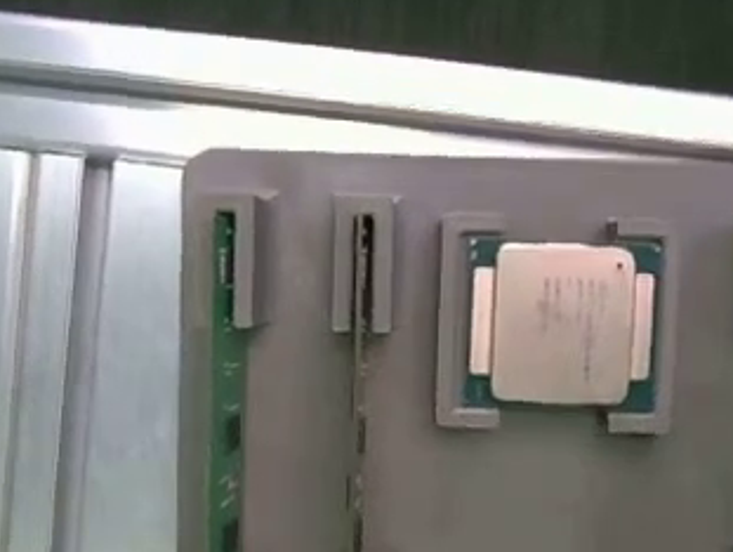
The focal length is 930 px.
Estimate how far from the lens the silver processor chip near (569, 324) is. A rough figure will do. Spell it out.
twenty-five centimetres
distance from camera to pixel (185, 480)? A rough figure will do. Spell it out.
twenty-six centimetres
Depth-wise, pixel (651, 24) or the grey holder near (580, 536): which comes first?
the grey holder near (580, 536)
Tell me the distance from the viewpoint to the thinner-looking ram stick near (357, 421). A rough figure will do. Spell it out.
twenty-six centimetres
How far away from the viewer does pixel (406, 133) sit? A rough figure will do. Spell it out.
twenty-seven centimetres
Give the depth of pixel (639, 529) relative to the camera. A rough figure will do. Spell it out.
twenty-six centimetres
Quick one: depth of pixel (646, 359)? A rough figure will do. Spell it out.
twenty-five centimetres
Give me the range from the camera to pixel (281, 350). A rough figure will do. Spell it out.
twenty-six centimetres
